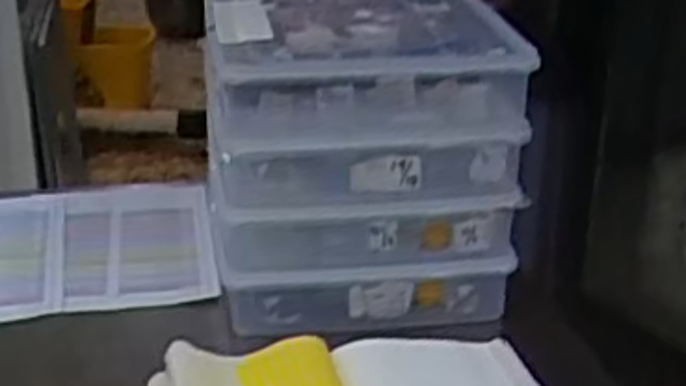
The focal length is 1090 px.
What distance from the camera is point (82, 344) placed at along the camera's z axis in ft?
3.500

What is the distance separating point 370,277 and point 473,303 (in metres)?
0.110

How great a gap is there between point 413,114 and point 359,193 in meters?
0.088

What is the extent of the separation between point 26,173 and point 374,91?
5.162ft

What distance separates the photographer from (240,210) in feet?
3.266

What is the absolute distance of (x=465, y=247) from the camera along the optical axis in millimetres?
1055

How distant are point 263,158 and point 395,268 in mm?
171

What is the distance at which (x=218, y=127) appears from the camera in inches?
38.76

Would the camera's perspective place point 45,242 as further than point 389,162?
Yes

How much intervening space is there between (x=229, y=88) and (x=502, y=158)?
263 millimetres

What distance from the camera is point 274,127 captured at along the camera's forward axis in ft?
3.236

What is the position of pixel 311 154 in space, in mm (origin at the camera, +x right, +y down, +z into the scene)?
(-29, -34, 989)

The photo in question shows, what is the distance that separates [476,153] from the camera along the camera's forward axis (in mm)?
1018

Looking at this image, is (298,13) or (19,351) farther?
(298,13)

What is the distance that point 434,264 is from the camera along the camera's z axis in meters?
1.056

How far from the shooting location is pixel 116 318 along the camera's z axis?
1.083 m

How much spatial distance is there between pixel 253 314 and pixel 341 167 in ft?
0.540

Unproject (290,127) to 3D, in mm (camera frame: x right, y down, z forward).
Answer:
(-47, -60, 989)

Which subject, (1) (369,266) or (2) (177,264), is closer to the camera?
(1) (369,266)

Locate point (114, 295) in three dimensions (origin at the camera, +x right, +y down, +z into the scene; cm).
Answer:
(-23.5, 10.6, 111.9)

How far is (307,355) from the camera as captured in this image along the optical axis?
3.204ft
